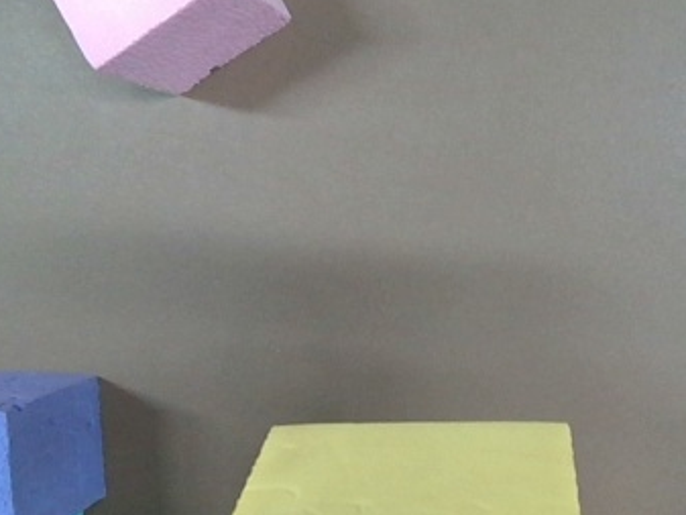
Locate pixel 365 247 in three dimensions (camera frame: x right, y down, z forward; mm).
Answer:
(10, -4, 334)

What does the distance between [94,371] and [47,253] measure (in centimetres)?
5.7

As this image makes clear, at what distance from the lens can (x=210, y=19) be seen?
30.2 centimetres

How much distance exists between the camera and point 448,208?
1.057ft

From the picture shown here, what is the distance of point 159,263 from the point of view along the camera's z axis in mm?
363

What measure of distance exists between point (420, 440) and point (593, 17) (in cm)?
20.8

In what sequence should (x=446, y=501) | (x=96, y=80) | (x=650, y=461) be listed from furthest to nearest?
(x=96, y=80) > (x=650, y=461) > (x=446, y=501)

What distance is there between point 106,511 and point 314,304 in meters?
0.147

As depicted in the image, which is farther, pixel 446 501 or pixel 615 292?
pixel 615 292

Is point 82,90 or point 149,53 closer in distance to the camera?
point 149,53

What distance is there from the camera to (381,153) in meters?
0.330

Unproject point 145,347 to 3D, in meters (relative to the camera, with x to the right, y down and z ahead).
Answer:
(-0.087, 0.041, 0.369)

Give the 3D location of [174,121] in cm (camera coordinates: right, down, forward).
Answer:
(-7.0, -5.7, 35.6)

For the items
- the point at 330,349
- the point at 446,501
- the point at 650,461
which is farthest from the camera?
the point at 330,349

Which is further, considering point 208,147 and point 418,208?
point 208,147

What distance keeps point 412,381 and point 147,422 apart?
0.127m

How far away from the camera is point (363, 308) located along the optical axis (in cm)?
33.6

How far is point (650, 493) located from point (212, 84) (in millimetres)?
250

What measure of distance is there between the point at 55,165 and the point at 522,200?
0.677 feet

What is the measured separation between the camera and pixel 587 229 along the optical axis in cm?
30.6

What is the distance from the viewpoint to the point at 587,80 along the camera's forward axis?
0.303 meters

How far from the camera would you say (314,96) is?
0.337 m

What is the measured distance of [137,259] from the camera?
36.6cm
